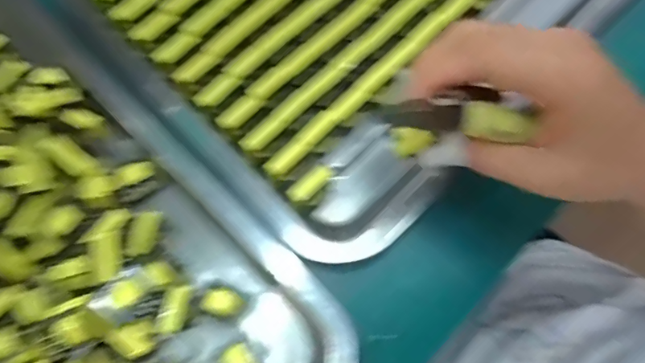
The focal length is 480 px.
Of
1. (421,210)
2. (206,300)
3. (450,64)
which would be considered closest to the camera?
(450,64)

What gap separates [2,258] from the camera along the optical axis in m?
0.249

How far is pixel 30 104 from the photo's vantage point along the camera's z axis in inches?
10.69

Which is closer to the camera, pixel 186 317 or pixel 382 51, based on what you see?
pixel 186 317

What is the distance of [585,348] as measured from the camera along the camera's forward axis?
0.320 metres

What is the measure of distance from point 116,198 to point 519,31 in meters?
0.222

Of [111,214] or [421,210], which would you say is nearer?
[111,214]

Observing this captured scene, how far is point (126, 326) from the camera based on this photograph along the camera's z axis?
24.8 cm

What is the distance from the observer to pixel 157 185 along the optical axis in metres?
0.278

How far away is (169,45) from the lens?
296 mm

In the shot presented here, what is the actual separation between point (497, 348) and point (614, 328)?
0.078 metres

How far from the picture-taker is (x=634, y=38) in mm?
877

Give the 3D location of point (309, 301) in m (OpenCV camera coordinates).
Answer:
(-0.007, 0.065, 0.256)

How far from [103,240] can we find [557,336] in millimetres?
304

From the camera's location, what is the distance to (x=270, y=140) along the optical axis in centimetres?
28.3

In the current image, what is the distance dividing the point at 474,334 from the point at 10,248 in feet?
1.010

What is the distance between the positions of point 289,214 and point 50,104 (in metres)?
0.152

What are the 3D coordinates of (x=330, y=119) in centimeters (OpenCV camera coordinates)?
(0.5, -3.7, 28.1)

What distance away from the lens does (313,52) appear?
11.79 inches

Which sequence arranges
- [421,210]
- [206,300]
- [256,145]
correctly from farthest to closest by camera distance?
[421,210], [256,145], [206,300]

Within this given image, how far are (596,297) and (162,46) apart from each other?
1.184 ft

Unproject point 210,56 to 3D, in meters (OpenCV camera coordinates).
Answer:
(-0.069, -0.077, 0.295)

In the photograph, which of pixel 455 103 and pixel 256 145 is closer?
pixel 455 103
